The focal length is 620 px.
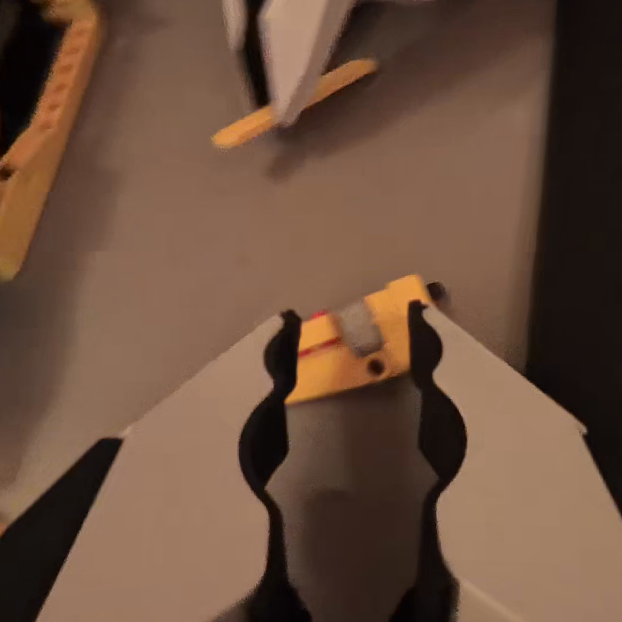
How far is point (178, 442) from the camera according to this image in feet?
0.306

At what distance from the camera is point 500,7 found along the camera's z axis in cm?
22.8

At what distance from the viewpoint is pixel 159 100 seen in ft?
0.731

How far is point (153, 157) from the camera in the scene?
0.698 ft

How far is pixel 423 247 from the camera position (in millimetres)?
190

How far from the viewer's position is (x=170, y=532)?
3.05 inches

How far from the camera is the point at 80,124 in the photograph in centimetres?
22.1
